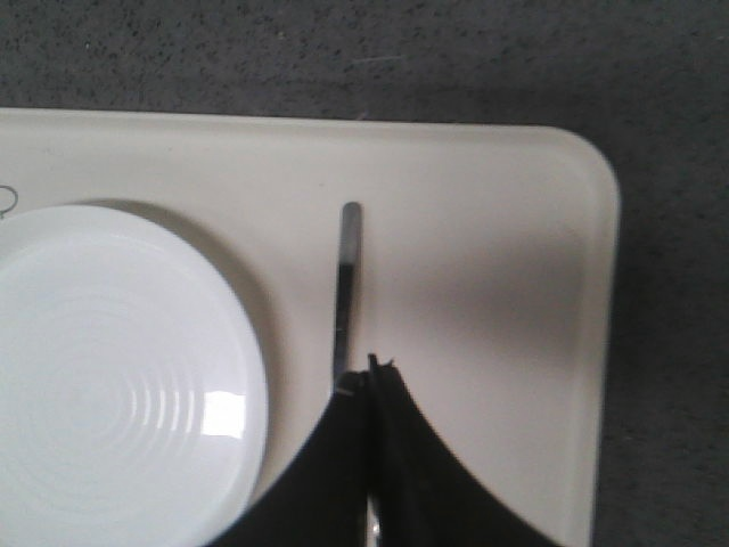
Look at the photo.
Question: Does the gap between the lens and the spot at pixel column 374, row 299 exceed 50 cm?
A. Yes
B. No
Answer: B. No

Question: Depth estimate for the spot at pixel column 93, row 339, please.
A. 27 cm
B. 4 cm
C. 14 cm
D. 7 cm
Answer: A. 27 cm

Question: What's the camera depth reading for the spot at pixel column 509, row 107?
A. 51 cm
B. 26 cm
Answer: B. 26 cm

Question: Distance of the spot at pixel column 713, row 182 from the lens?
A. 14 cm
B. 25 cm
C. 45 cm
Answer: B. 25 cm

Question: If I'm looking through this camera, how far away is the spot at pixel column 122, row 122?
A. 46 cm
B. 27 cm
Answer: B. 27 cm

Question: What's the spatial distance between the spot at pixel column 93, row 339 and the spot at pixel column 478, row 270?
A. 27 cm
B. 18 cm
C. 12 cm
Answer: B. 18 cm

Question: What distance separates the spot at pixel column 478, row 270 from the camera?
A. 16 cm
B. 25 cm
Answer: B. 25 cm

